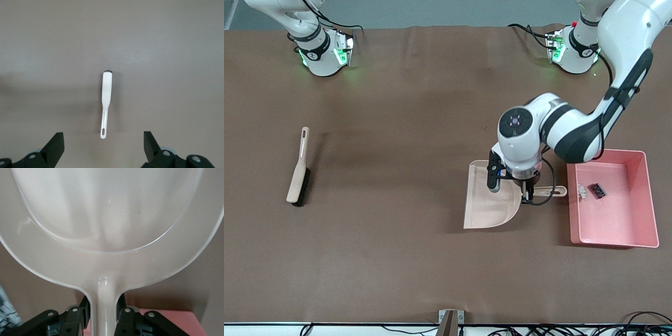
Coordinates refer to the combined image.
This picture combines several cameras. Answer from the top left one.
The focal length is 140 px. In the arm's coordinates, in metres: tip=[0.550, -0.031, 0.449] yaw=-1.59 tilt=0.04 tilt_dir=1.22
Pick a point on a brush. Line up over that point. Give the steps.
Brush: at (106, 93)
Going straight down, the gripper lands at: (113, 87)
Error right in the image: about -0.026 m
Error up in the image: about -0.017 m
Image right, in the arm's axes = (cos(yaw), sin(yaw)) = (cos(-1.59), sin(-1.59)) = (-0.019, -1.000)
Image up, in the arm's axes = (-sin(yaw), cos(yaw)) = (1.000, -0.019)
Move = error right * image right + error up * image up = -0.026 * (-0.019, -1.000) + (-0.017) * (1.000, -0.019) = (-0.017, 0.026) m
New position = tip + move = (0.550, -0.031) + (-0.017, 0.026) = (0.533, -0.005) m
Length of the move = sqrt((-0.017)^2 + 0.026^2) = 0.031 m
Lined up to begin with (within 0.02 m)? 0.031 >= 0.02, so no
